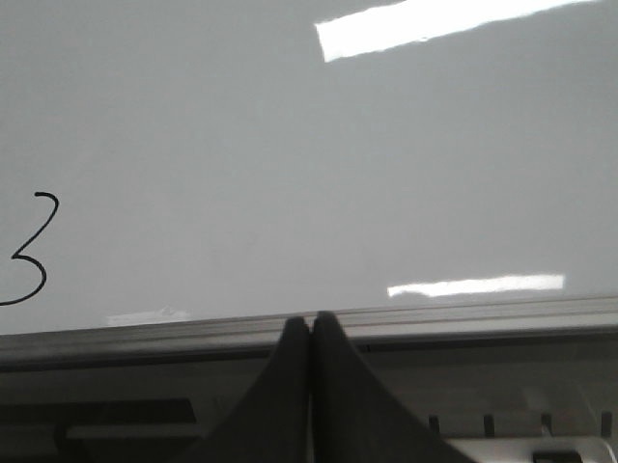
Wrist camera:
Q1. How far does the camera sit from the spot at pixel <23, 291>?
A1. 36.0 centimeters.

Q2. Judging by depth only, is the spot at pixel <556, 115> nearer to the viewer than the spot at pixel <177, 250>? Yes or no?
A2. Yes.

Q3. What's the depth of the spot at pixel <51, 207> in this frame?
A3. 36.7 centimeters.

Q4. What depth does the camera see the spot at pixel <140, 321> at?
A4. 33.2 centimeters.

Q5. Depth reading at the spot at pixel <284, 20>?
A5. 33.7 centimeters.

Q6. depth of the spot at pixel <260, 349>
A6. 30.5 centimeters.

